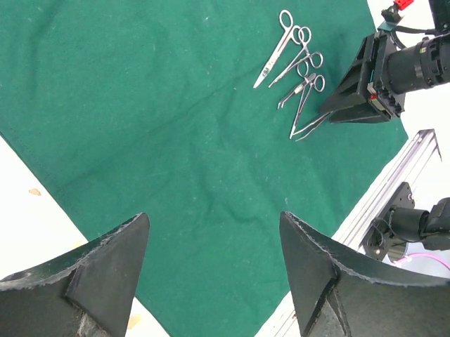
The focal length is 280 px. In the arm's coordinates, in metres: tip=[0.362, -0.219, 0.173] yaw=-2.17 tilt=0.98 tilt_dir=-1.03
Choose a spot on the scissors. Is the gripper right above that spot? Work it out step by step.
Scissors: at (290, 28)
Where the gripper would land: (138, 196)
Gap right in the image ~ 0.217 m
Gap up in the image ~ 0.240 m
Image right, in the arm's axes = (cos(yaw), sin(yaw)) = (cos(-2.17), sin(-2.17)) = (-0.564, -0.826)
Image up, in the arm's axes = (-sin(yaw), cos(yaw)) = (0.826, -0.564)
Move = gap right * image right + gap up * image up = 0.217 * (-0.564, -0.826) + 0.240 * (0.826, -0.564) = (0.076, -0.315) m
Target = tip + move = (0.362, -0.219) + (0.076, -0.315) = (0.438, -0.534) m
Length of the move = sqrt(0.076**2 + (-0.315)**2) = 0.324 m
Lined up (within 0.02 m)? 0.324 >= 0.02, so no
